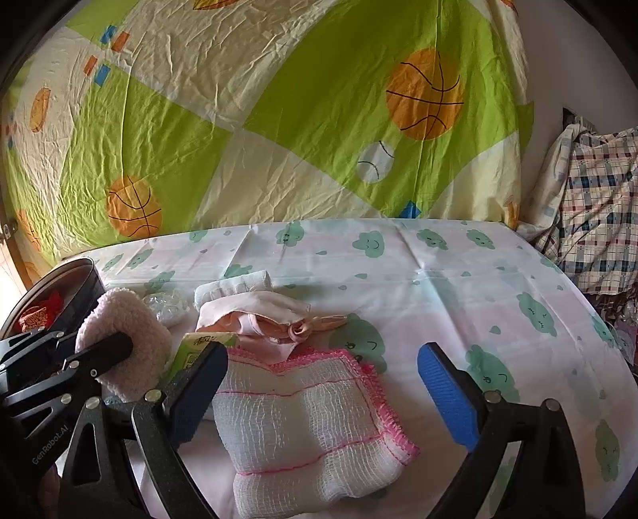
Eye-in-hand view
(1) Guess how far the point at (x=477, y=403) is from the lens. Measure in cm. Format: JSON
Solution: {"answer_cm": 6.1}
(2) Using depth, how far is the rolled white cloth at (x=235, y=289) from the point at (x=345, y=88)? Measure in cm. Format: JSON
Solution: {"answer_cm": 32.2}
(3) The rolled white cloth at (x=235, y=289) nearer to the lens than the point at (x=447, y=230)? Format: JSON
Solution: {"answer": true}
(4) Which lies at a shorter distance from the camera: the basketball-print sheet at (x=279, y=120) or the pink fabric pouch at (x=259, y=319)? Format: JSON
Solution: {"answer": "pink fabric pouch"}
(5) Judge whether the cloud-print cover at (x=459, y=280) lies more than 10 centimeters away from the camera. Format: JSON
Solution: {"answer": true}
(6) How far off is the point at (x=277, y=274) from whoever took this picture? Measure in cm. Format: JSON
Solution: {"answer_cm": 28.7}
